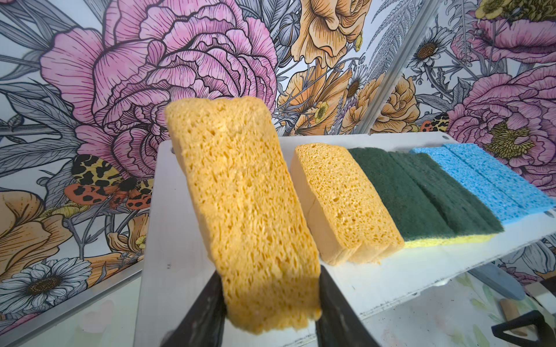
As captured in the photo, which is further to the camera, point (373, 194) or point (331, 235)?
point (373, 194)

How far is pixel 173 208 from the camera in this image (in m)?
0.166

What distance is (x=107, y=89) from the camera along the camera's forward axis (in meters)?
0.232

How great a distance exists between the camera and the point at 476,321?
521 mm

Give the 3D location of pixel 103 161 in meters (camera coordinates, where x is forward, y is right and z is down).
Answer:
(0.277, -0.256, -0.016)

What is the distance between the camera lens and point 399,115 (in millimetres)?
760

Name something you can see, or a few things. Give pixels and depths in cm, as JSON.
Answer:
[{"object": "top board", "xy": [168, 225], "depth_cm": 15.5}]

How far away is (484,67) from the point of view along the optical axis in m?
0.562

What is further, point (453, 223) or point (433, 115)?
point (433, 115)

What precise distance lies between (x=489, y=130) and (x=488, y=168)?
45.3 centimetres

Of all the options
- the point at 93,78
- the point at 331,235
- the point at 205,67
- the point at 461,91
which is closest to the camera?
the point at 331,235

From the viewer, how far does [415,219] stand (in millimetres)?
184

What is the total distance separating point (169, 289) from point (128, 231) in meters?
0.349

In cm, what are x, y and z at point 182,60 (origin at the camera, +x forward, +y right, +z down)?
(26.7, -13.5, -14.9)

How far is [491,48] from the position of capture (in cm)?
54.1

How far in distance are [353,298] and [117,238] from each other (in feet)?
1.439

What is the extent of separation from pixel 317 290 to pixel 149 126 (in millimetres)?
317

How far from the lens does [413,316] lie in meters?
0.496
